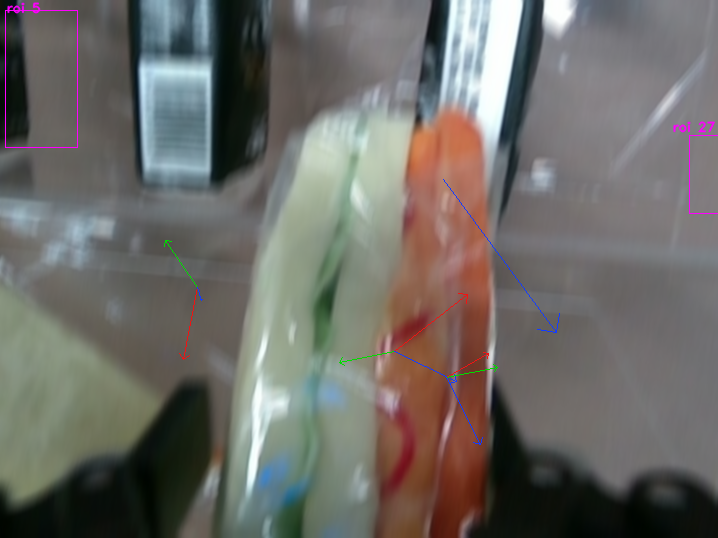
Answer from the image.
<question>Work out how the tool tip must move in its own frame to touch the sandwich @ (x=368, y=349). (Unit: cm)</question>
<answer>right: 0.7 cm, up: 2.8 cm and back: 3.5 cm</answer>
